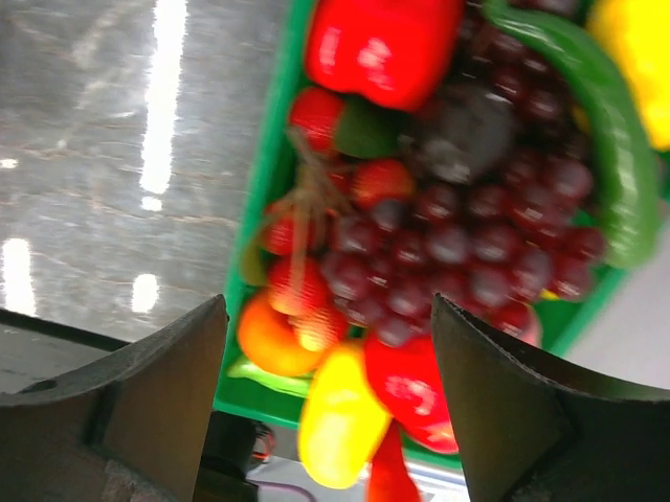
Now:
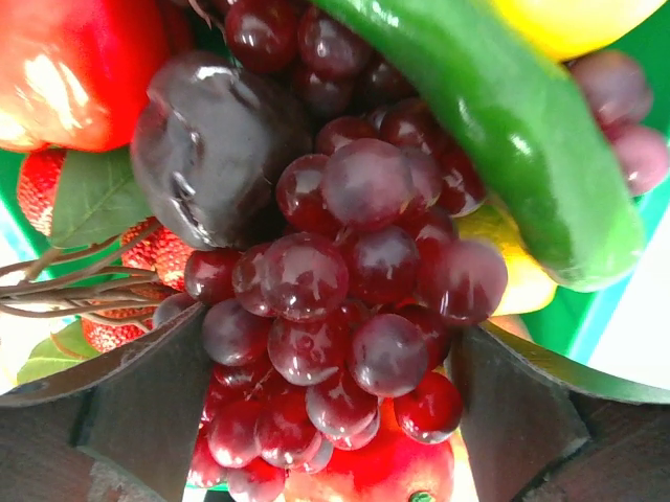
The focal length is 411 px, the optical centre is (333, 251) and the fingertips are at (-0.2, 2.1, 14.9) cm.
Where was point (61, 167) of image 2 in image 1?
[341, 106]
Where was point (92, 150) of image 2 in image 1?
[379, 104]
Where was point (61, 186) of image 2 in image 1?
[344, 117]
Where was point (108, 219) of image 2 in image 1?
[362, 147]
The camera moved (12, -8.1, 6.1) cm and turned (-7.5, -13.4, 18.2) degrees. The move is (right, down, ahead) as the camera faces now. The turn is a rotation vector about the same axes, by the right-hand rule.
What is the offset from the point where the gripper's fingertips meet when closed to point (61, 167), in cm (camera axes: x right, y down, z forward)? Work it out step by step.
Match in image 1: (341, 106)
Lens distortion: small
With the camera's turn undone = (341, 106) rotated by (7.5, 13.4, -18.2) degrees = (382, 29)
Shift in x = 382 - 61 = 321 px
Pixels from centre = 382 - 333 = 49 px
Depth = (focal length · move right - pixels from centre · move ahead) / shift = (411 · 12 - 49 · 6.1) / 321 = (4932 - 298.9) / 321 = 4633.1 / 321 = 14.4 cm
Right of the camera ≈ -9.7 cm
Down from the camera ≈ -3.0 cm
From the fingertips = (right, down, depth) - fingertips = (-9.7, -3.0, 14.4) - (-0.2, 2.1, 14.9) = (-9.5, -5.1, -0.5) cm
Is that point where the fingertips would close? no
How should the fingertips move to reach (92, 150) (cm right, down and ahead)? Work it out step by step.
Match in image 1: (379, 104)
Lens distortion: small
With the camera's turn undone = (379, 104) rotated by (7.5, 13.4, -18.2) degrees = (421, 9)
Shift in x = 421 - 92 = 329 px
Pixels from centre = 421 - 333 = 88 px
Depth = (focal length · move right - pixels from centre · move ahead) / shift = (411 · 12 - 88 · 6.1) / 329 = (4932 - 536.8) / 329 = 4395.2 / 329 = 13.4 cm
Right of the camera = (x - centre x) · depth / focal length = (92 - 333) · 13.4 / 411 = -7.9 cm
Down from the camera = (y - centre y) · depth / focal length = (150 - 251) · 13.4 / 411 = -3.3 cm
From the fingertips = (right, down, depth) - fingertips = (-7.9, -3.3, 13.4) - (-0.2, 2.1, 14.9) = (-7.7, -5.4, -1.5) cm
Is that point where the fingertips would close? no
